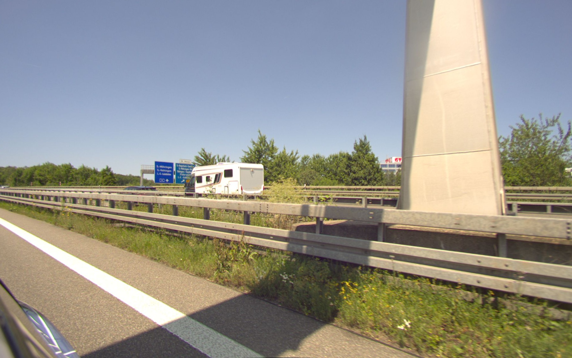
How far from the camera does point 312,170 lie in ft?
108

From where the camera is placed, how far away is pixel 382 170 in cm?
2828

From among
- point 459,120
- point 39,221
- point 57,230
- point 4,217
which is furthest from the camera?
point 4,217

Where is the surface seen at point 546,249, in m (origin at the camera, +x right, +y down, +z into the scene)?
(2.66, 0.69, 2.98)

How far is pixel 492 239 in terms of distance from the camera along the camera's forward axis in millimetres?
3285

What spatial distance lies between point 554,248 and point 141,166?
68939 millimetres

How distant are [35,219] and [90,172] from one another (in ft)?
232

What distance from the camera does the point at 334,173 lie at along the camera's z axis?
1947 inches

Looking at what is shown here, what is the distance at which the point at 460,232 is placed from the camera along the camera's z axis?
138 inches

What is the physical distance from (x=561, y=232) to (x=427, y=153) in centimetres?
182

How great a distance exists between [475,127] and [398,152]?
103 centimetres

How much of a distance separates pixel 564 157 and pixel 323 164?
33.5 m

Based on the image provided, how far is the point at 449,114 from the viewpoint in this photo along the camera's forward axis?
13.4 feet

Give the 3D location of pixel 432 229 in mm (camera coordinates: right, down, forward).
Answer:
(1859, 622, 3661)

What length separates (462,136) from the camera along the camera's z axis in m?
3.99

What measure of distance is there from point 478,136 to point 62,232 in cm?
1120

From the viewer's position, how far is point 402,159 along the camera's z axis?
462 centimetres

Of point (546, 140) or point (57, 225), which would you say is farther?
point (546, 140)

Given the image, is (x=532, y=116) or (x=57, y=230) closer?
(x=57, y=230)

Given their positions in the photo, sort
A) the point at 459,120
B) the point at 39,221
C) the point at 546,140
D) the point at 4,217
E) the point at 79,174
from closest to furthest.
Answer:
the point at 459,120 < the point at 39,221 < the point at 4,217 < the point at 546,140 < the point at 79,174

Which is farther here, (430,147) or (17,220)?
(17,220)

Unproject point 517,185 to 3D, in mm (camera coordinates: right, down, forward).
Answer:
(15796, 486, 19876)

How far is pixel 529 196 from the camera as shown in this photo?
17247mm
